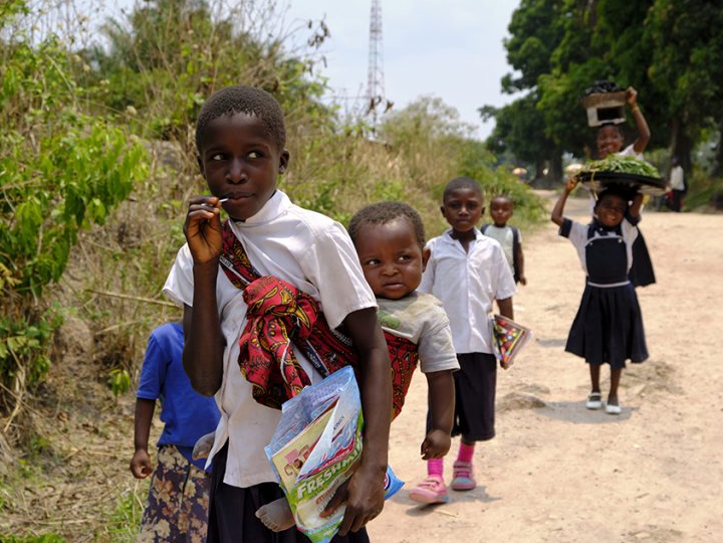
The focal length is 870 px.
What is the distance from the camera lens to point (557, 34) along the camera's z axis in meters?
45.4

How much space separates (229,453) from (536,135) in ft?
142

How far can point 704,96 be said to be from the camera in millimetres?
20335

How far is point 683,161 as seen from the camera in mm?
25247

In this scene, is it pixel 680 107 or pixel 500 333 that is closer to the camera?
pixel 500 333

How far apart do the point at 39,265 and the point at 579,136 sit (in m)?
28.3

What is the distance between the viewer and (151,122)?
7350 mm

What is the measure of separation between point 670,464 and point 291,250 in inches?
144

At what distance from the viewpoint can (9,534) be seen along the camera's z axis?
384cm

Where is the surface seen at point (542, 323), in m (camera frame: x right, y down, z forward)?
(1.90, 0.54, 9.04)

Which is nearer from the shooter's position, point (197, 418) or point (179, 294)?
point (179, 294)

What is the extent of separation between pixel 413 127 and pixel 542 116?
2961cm

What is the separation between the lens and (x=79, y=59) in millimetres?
6211

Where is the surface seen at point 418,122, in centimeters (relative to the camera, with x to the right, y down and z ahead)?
(99, -261, 1520)

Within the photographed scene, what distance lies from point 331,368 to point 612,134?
518 cm

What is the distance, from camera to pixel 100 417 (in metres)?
5.21

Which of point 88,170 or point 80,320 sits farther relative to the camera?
point 80,320

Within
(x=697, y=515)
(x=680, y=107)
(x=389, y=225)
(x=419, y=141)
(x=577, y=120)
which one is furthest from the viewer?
(x=577, y=120)

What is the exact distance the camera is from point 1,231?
450cm

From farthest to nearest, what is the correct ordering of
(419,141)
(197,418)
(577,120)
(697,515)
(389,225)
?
(577,120), (419,141), (697,515), (197,418), (389,225)

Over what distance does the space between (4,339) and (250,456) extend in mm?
2975

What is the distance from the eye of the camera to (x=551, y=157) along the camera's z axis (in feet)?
145

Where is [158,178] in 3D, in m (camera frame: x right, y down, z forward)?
(-1.55, -0.71, 6.65)
